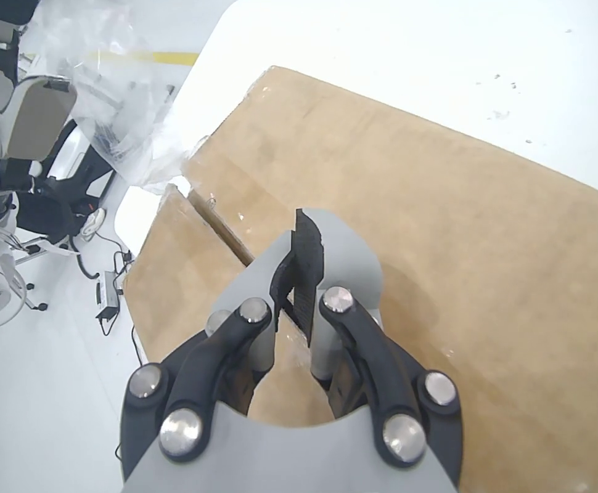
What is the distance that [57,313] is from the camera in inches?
79.89

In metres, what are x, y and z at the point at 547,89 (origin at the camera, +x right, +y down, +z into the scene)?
(0.239, -0.150, 0.256)

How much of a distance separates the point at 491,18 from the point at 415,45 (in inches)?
3.41

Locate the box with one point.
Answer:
[440,215]

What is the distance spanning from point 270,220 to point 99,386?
75.21 inches

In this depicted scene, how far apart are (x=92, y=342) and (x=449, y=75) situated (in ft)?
6.861

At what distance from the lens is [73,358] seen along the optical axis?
5.840 ft

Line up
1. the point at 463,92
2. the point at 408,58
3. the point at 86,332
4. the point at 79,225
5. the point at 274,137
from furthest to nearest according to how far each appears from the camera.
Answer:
the point at 79,225
the point at 86,332
the point at 408,58
the point at 463,92
the point at 274,137

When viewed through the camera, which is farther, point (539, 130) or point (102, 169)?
point (102, 169)

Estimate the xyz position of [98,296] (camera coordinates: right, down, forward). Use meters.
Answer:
(-1.131, 0.278, 1.652)

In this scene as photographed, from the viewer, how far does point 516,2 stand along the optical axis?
28.4cm

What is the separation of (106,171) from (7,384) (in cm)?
192.2

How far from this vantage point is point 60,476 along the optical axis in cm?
158.8

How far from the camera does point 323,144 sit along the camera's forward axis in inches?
6.37

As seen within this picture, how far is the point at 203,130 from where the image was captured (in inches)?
22.16

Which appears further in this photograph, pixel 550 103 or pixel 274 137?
pixel 550 103

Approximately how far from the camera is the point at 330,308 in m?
0.087

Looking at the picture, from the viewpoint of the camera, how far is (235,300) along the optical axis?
0.316 ft
